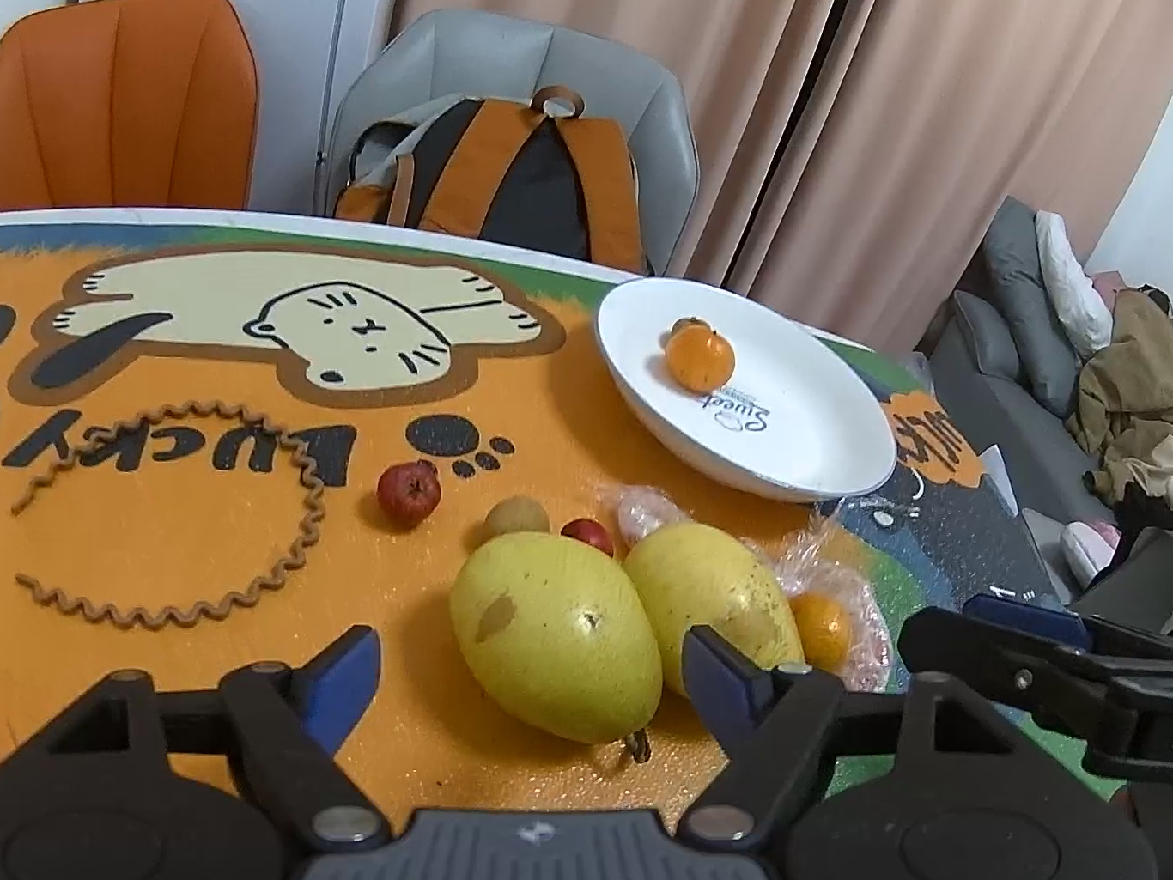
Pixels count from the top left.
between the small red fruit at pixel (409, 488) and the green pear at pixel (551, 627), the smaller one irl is the small red fruit.
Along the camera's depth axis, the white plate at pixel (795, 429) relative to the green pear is farther.
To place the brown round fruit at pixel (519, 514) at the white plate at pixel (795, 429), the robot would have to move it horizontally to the right in the image.
